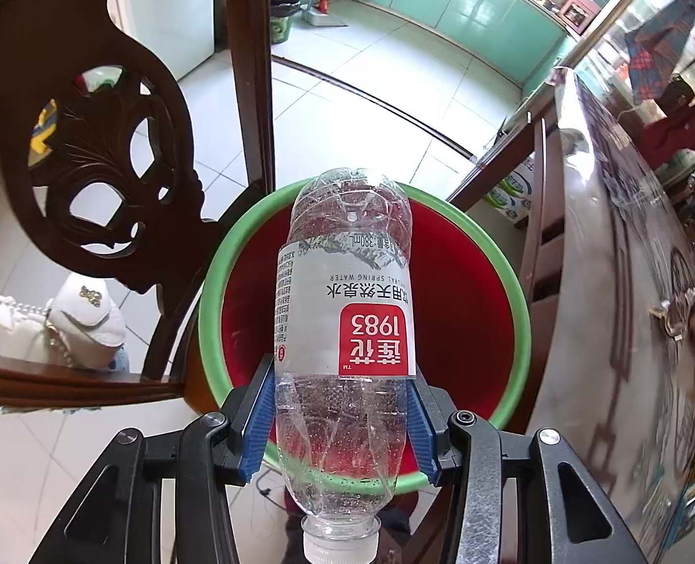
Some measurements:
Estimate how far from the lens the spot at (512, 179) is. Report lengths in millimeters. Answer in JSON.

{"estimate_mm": 1000}

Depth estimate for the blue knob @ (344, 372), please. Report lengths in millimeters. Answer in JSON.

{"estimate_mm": null}

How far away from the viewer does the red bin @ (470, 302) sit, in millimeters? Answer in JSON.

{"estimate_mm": 266}

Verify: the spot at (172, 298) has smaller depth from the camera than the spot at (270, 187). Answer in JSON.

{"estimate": true}

